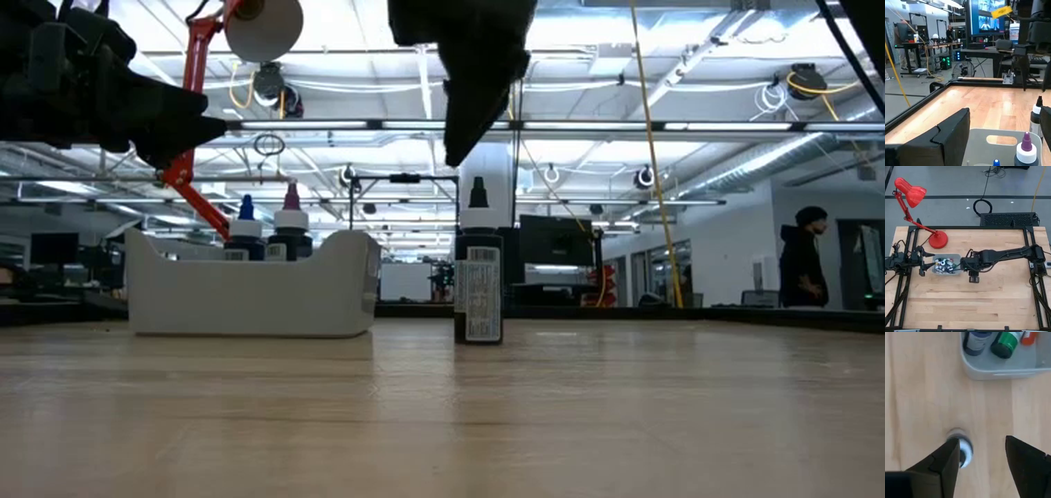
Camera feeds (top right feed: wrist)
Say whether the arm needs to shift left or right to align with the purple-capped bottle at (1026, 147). Right
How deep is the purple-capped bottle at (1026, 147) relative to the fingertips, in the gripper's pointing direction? Roughly 6.5 centimeters
